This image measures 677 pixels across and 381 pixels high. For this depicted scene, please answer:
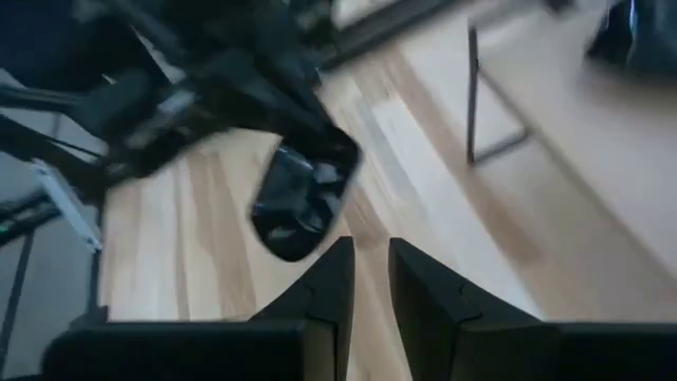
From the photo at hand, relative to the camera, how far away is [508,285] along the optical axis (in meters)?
0.318

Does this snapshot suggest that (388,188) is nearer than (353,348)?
No

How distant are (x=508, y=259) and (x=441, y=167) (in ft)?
0.402

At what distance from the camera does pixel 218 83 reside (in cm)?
19.5

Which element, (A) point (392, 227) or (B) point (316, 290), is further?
(A) point (392, 227)

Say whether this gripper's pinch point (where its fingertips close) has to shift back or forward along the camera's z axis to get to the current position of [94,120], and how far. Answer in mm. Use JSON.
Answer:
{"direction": "forward", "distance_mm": 55}

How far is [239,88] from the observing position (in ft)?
0.649

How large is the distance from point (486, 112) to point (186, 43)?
1.108ft

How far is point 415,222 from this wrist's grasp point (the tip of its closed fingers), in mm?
276

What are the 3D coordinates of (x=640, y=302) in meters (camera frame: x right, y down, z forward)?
(0.248, 0.091, 0.281)

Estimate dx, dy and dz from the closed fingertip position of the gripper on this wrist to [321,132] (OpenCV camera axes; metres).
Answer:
(-0.021, -0.052, 0.091)

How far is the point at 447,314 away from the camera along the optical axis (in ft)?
0.206

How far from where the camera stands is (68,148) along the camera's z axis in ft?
1.676

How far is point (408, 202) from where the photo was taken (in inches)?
15.31

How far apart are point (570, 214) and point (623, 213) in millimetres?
159

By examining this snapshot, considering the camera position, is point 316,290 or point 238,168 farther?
point 238,168

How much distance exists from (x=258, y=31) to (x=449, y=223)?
262mm

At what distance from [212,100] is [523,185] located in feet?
1.016

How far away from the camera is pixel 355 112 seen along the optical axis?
0.476 m

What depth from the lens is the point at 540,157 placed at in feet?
1.195

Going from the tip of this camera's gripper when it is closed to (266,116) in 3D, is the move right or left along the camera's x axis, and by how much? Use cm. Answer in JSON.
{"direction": "left", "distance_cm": 5.5}

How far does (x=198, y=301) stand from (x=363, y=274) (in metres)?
0.208

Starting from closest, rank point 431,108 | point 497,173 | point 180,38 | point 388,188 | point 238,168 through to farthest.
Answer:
1. point 180,38
2. point 497,173
3. point 388,188
4. point 431,108
5. point 238,168

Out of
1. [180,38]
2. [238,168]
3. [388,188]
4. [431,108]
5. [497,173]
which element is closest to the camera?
[180,38]

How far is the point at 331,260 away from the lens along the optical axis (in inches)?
3.44

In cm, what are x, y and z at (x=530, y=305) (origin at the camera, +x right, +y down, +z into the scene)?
(17.1, 10.1, 30.5)

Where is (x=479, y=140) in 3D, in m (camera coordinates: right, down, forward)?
(0.162, -0.059, 0.395)
